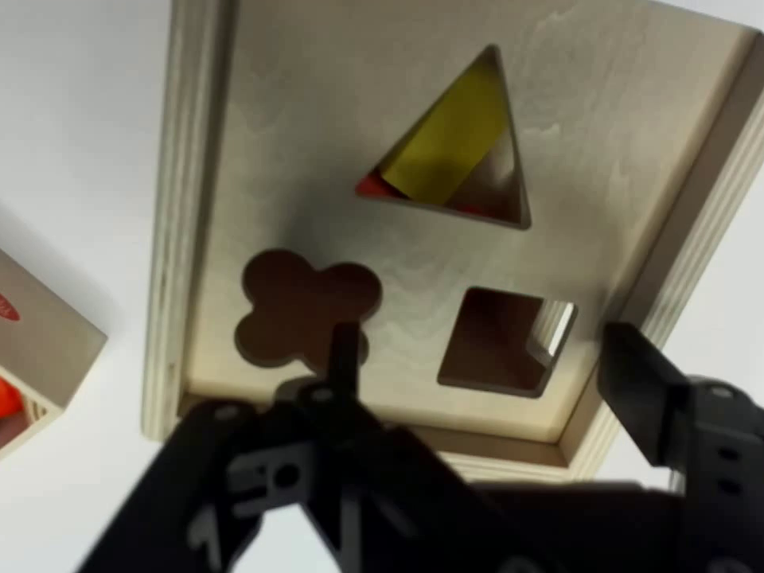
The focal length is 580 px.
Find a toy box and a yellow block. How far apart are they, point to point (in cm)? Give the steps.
Toy box: pixel (407, 263), depth ≈ 15.8 cm
Yellow block: pixel (451, 138), depth ≈ 15.0 cm
Gap in the image plane ≈ 3.4 cm
Depth gap = 15.8 − 15.0 = 0.8 cm
Straight-line distance = √(gap in the image plane² + depth gap²) = √(3.4² + 0.8²) = 3.5 cm
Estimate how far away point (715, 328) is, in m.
0.35
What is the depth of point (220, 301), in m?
0.16
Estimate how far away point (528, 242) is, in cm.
15.6
